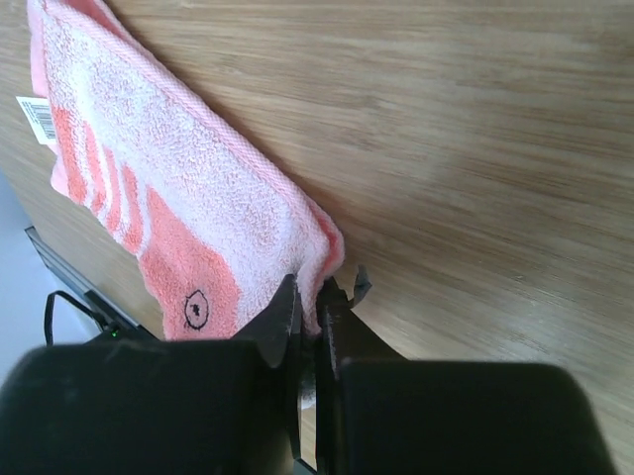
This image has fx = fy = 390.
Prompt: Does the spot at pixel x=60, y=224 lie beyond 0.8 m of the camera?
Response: no

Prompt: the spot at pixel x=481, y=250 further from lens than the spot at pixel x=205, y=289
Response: no

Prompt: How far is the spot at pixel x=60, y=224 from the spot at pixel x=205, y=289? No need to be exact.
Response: 0.35 m

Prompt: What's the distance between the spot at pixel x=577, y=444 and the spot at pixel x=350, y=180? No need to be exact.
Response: 0.10 m

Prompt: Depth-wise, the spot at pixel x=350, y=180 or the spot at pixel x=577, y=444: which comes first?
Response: the spot at pixel x=577, y=444

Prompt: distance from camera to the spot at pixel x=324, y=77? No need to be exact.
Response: 0.11 m

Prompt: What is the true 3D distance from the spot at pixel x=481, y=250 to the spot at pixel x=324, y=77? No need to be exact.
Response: 0.07 m

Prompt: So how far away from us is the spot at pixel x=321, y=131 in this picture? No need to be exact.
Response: 0.12 m

